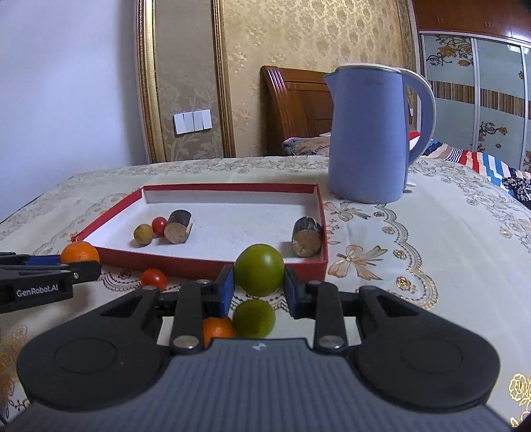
When the green fruit @ (259, 267) is pulled away from the orange @ (78, 251), which side of the green fruit @ (259, 267) goes first, left or right?
right
If I stand where the camera is, which way do I move my hand to go from the green fruit @ (259, 267) to the tall blue kettle, right or left?
right
Which direction, left or right as seen in the image, should the orange @ (78, 251) be nudged to get it farther from the tall blue kettle?
left
Using a heat-style depth colormap where near is light and far is dark, would the green fruit @ (259, 267) or the tall blue kettle be the lighter patch? Answer the tall blue kettle or the green fruit @ (259, 267).
the green fruit
If the tall blue kettle rested centered on top of the green fruit @ (259, 267), would it hide the green fruit @ (259, 267) from a camera looking straight down?
yes
If only the right half of the picture were kept, would the small red fruit @ (159, 222) be cropped out?
yes
